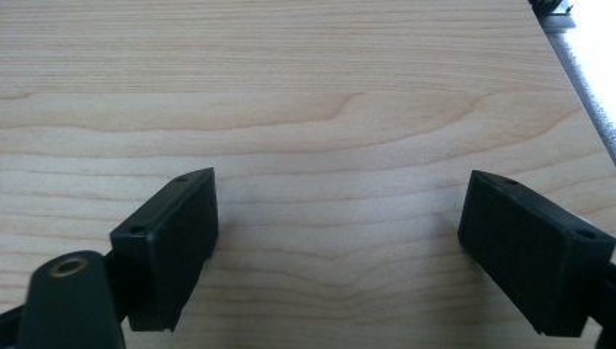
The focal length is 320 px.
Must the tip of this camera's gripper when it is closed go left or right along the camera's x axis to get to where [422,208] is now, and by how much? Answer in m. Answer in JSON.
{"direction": "right", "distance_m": 0.030}

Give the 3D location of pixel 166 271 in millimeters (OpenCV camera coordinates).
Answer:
(-28, 19, 63)

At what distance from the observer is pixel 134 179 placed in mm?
111

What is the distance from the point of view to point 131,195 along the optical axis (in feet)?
0.354

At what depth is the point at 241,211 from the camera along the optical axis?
10.6cm

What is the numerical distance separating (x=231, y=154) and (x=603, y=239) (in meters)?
0.102

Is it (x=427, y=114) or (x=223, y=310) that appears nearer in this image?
(x=223, y=310)

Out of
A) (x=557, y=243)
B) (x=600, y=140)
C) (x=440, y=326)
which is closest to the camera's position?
(x=557, y=243)

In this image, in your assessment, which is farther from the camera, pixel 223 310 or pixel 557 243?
pixel 223 310

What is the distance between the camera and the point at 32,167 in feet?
0.372

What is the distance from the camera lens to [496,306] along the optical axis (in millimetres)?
92

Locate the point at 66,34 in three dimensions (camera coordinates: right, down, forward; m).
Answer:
(-0.113, -0.066, 0.147)

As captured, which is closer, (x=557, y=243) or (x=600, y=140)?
(x=557, y=243)

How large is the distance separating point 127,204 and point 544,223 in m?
0.117

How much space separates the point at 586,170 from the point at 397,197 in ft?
0.229

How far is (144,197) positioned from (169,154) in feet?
0.058

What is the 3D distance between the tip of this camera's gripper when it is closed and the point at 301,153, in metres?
0.018

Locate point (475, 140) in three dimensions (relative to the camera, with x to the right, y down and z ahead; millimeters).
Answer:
(64, -13, 119)

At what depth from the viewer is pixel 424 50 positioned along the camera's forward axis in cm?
14.1

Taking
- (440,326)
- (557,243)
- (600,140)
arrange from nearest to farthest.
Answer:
1. (557,243)
2. (440,326)
3. (600,140)

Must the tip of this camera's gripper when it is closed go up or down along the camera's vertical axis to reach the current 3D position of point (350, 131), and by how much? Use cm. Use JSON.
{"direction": "up", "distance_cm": 2.3}

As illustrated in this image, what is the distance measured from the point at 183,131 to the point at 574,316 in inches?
4.88

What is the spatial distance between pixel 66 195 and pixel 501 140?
15.8 cm

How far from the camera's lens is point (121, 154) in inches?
4.55

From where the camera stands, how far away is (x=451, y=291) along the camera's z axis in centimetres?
9.4

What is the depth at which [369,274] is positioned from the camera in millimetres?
97

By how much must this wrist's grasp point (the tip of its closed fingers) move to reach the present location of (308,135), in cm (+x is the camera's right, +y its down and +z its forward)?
(-0.8, -2.1, 0.7)
